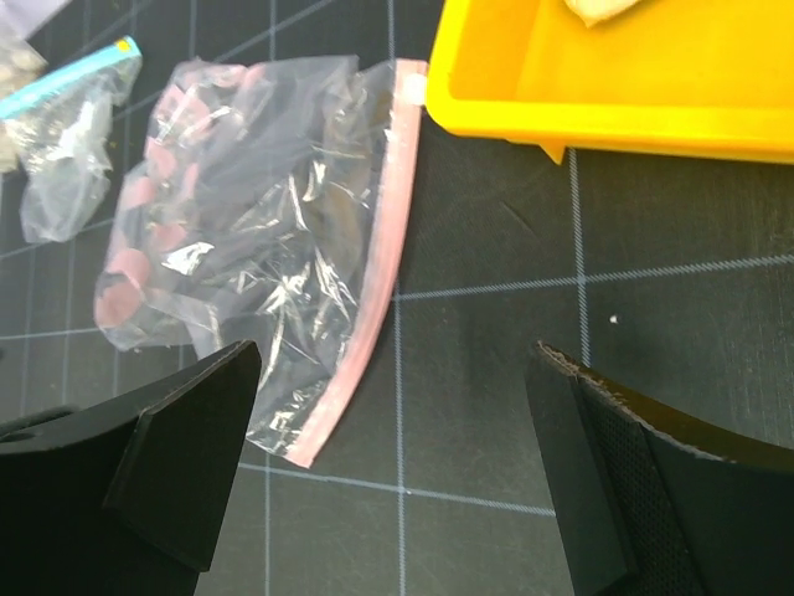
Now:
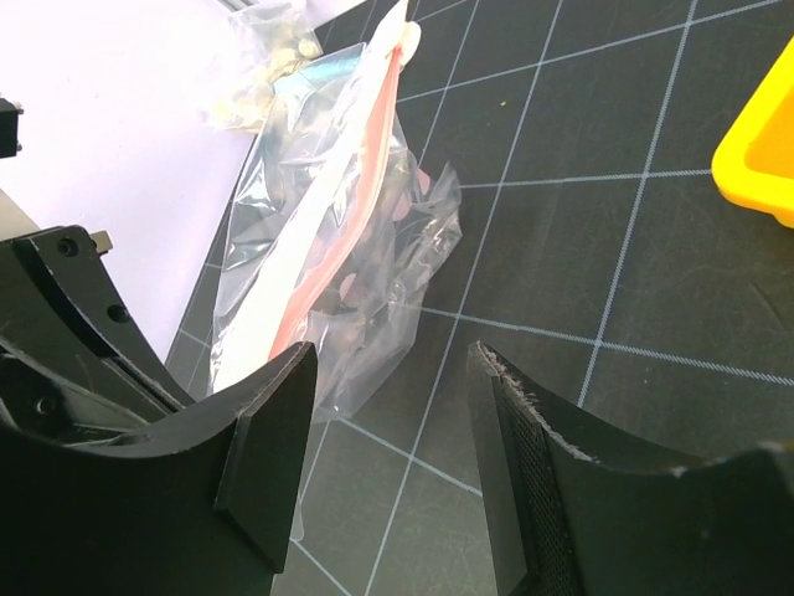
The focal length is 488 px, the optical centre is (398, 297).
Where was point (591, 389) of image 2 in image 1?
[403, 343]
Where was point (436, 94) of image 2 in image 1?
hidden
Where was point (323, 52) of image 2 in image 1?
[48, 62]
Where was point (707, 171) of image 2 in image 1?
hidden
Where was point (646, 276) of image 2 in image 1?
[420, 220]
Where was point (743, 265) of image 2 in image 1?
[492, 186]
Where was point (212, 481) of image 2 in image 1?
on the gripper
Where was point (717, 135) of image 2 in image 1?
hidden
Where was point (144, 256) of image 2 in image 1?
out of view
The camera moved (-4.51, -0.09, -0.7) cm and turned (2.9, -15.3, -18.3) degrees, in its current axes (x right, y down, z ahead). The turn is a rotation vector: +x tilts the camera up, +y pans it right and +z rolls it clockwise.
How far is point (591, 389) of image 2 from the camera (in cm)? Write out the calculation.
Match in image 1: (403, 343)
Lens distortion: small
Without the rotation = (403, 343) rotated by (-2.9, 15.3, 18.3) degrees = (515, 390)
Parallax in x = 515 - 591 = -76 px
Pixels from centre = 515 - 398 = 117 px
Depth = (focal length * move right - pixels from centre * move ahead) / parallax = (488 * (-4.51) - 117 * (-0.7)) / (-76) = (-2200.88 - (-81.9)) / (-76) = -2118.98 / (-76) = 27.9 cm
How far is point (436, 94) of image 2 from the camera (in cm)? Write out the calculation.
Match in image 1: hidden, so can't triangulate
Depth ~ 47.5 cm
